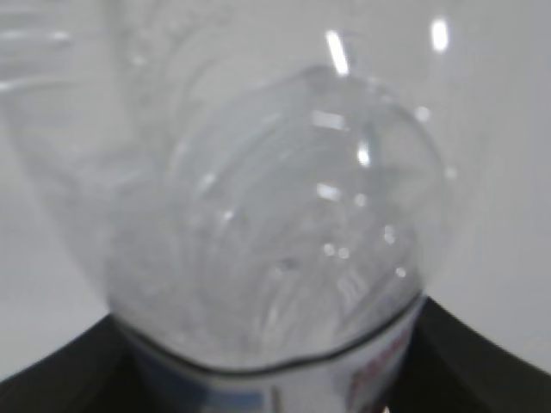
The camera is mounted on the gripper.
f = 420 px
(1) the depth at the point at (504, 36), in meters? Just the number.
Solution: 0.31
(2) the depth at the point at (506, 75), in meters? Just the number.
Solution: 0.31
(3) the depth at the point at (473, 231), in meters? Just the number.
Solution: 0.31
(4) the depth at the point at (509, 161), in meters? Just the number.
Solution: 0.30
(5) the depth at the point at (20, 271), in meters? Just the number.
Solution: 0.31
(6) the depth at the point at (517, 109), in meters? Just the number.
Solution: 0.30
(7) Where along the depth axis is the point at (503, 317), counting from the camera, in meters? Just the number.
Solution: 0.29
